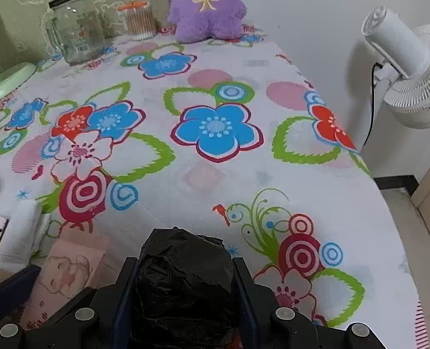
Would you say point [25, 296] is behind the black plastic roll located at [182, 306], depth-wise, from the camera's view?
Yes.
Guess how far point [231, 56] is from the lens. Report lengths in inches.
Around 14 in.
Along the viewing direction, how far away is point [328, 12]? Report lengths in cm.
Around 50 cm.
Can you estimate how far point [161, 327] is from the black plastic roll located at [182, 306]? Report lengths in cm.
Around 1 cm.
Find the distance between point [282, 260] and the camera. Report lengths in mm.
Around 145 mm.
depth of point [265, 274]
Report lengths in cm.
Around 14 cm.
